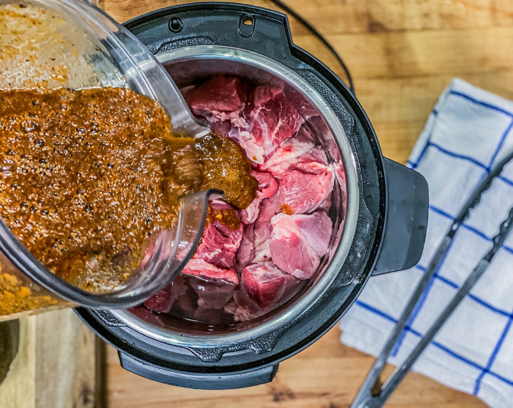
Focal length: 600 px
1. Looking at the picture, what's the actual width of the black plastic housing seen at column 378, row 209?
Options: 58.2 cm | 14.1 cm | 28.6 cm | 6.9 cm
28.6 cm
2. Looking at the picture, what's the actual width of the stainless steel inner pot seen at column 336, row 152?
Options: 21.4 cm | 11.0 cm
21.4 cm
3. Looking at the picture, what's the actual width of the chuck roast cube seen at column 267, row 122?
Options: 2.3 cm | 4.4 cm
4.4 cm
4. Looking at the picture, what's the actual width of the raw beef chunk seen at column 299, row 242?
Options: 3.2 cm | 5.6 cm | 1.9 cm | 9.8 cm
5.6 cm
5. Check the length of the chuck roast cube seen at column 267, row 122.
Options: 6.4 cm | 12.1 cm | 1.8 cm | 3.3 cm
6.4 cm
6. Range to the chuck roast cube seen at column 267, row 122?
Options: 28.6 cm | 49.4 cm
49.4 cm
